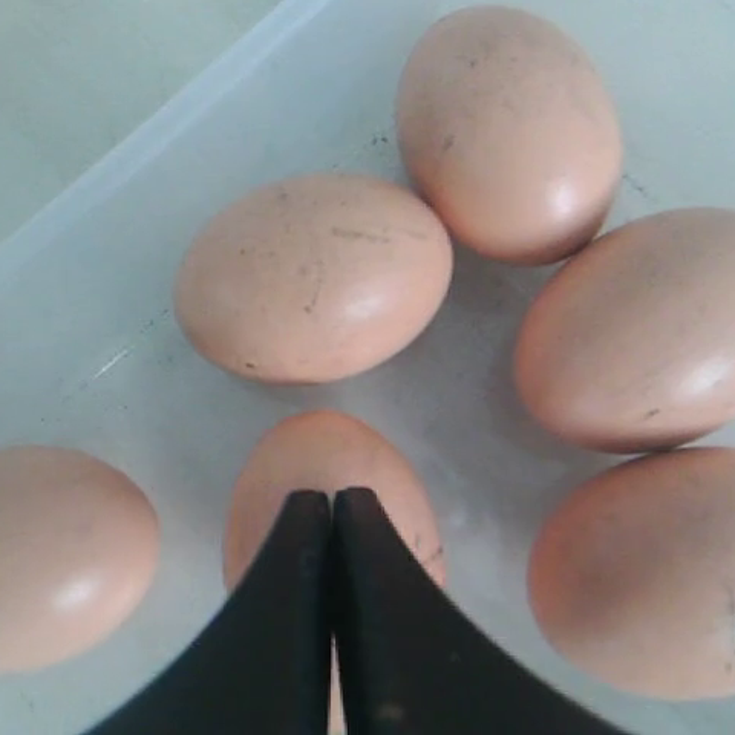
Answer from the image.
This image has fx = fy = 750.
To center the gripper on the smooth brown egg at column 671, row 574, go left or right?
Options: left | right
right
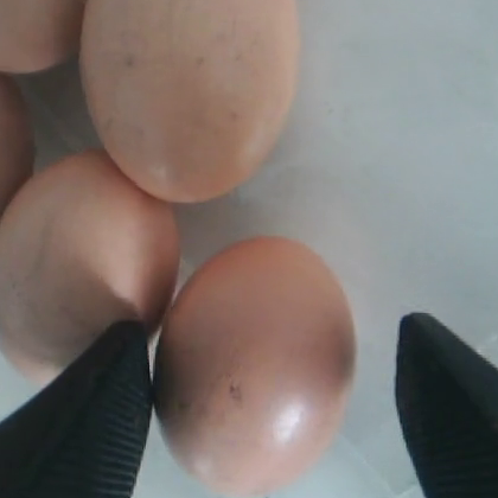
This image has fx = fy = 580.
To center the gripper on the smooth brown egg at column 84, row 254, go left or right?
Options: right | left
left
